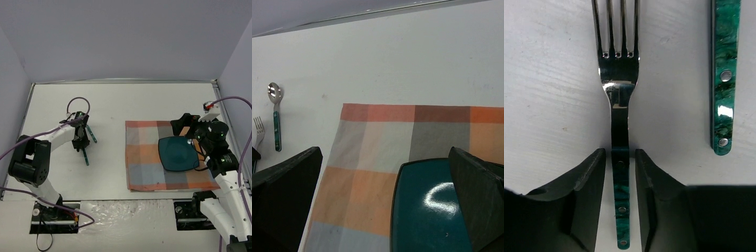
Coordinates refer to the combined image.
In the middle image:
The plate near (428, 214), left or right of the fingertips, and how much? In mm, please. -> Right 69mm
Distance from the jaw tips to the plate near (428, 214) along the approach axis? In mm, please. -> 24mm
